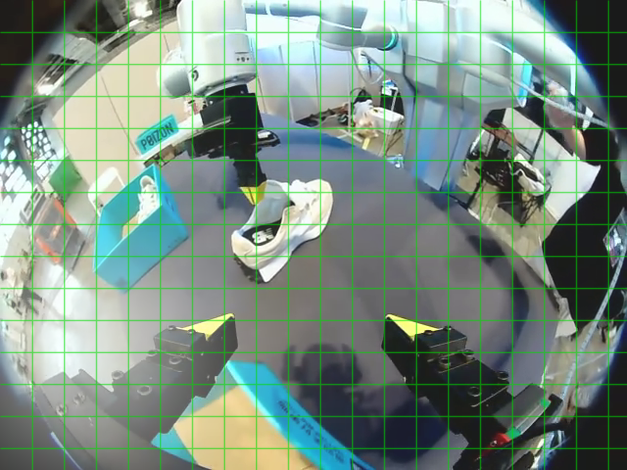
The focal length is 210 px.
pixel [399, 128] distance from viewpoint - 214.3 cm
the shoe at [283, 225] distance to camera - 37.9 cm
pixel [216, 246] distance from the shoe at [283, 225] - 22.8 cm
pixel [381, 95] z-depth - 214.2 cm
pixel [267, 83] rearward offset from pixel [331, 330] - 141.8 cm
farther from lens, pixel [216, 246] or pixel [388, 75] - pixel [388, 75]
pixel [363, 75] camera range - 225.4 cm
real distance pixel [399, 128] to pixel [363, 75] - 108.5 cm
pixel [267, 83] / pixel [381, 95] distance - 148.0 cm
